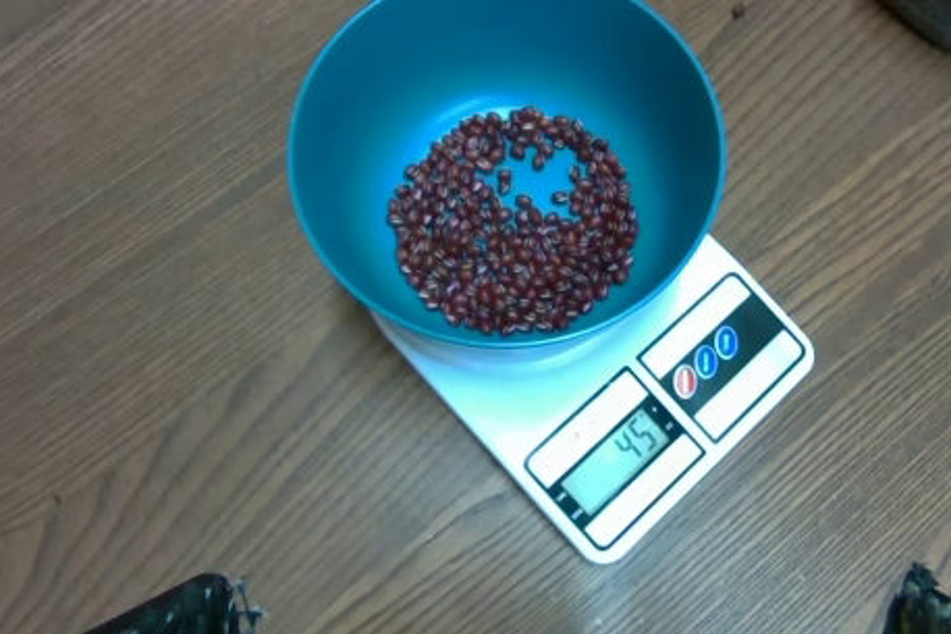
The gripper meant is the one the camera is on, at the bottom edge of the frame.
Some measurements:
(1) What up/down adjustment of the end effector, in its own frame, centers it on the blue bowl seen at column 364, row 125? Report lengths in cm. Round it.
Solution: up by 4
(2) How far left or right should I steer the arm to line up with the scale seen at column 756, row 292? Report lengths in cm. Round it.
Solution: right by 9
(3) Which way must you shift to be aligned with the blue bowl seen at column 364, row 125: left or right?
Solution: left
(4) How far does the hand need to go straight ahead to be even with the blue bowl seen at column 364, row 125? Report lengths in cm. Round it.
Solution: 24
(5) What's the forward offset of the scale seen at column 756, row 292 from the fingertips along the tool axis? Report lengths in cm. Round it.
Solution: 25
